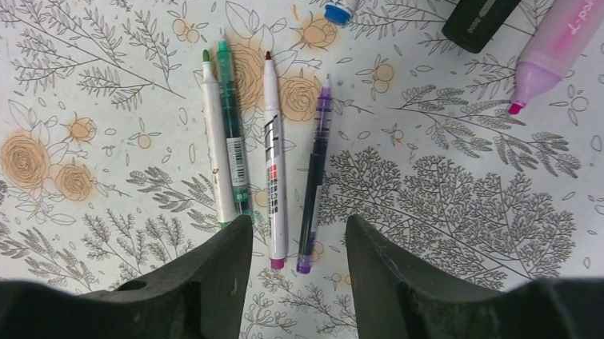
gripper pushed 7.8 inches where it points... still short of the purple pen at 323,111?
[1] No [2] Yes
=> [1] No
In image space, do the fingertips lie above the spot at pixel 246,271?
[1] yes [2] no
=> [1] yes
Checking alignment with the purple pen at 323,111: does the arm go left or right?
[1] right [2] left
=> [1] right
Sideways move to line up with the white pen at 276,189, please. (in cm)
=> left by 1.4 centimeters
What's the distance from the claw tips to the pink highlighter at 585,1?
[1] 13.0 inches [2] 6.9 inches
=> [2] 6.9 inches
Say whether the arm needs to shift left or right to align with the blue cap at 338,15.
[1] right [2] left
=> [1] right
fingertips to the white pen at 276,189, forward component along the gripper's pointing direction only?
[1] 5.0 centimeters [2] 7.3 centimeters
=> [1] 5.0 centimeters
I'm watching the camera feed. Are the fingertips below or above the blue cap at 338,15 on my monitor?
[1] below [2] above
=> [1] below
